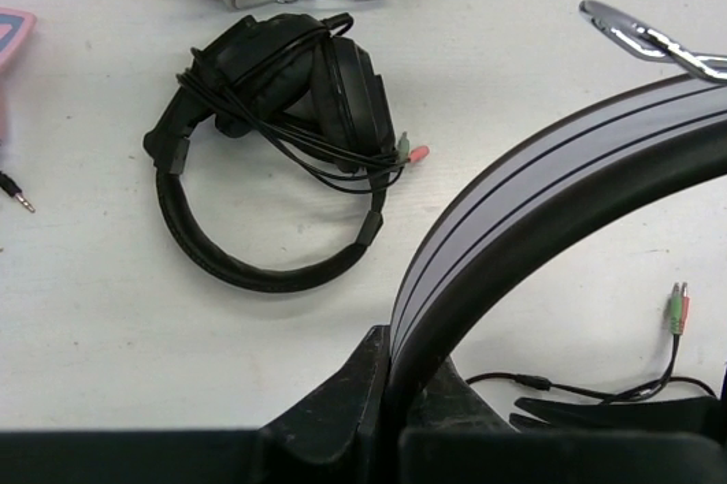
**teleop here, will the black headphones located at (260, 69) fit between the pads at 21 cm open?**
Yes.

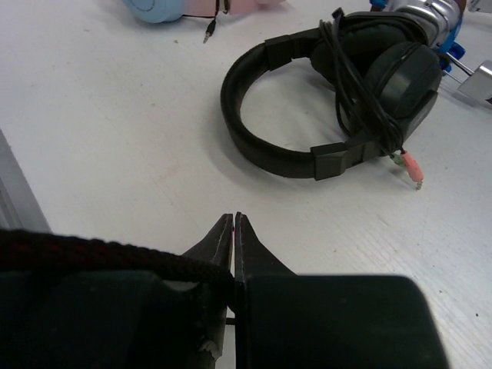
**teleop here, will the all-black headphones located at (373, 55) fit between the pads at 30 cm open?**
Yes.

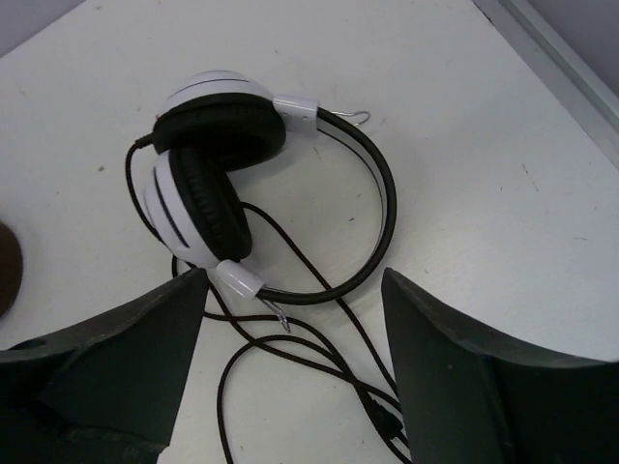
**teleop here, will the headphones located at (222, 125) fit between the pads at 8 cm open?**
No.

